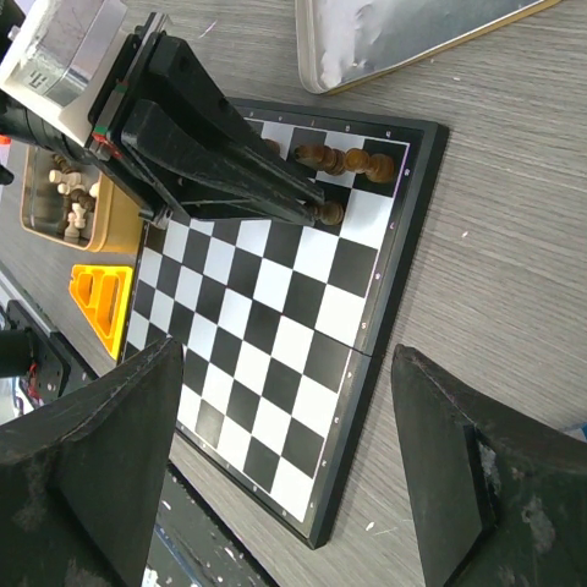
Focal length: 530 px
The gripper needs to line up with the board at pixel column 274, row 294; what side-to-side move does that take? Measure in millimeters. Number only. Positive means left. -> 11
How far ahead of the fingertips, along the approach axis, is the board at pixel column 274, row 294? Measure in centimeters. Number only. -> 16.0
